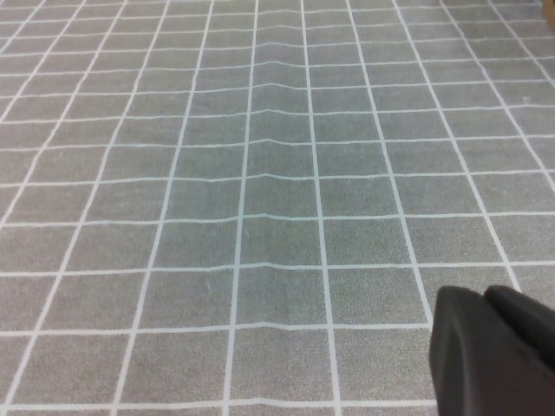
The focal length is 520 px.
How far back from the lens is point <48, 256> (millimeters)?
302 mm

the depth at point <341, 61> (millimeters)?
461 mm

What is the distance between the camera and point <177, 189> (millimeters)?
342 mm

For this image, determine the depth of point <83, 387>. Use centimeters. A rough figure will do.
24 cm

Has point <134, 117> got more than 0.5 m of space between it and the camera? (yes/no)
No

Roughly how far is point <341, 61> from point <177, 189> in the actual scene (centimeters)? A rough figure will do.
21 cm

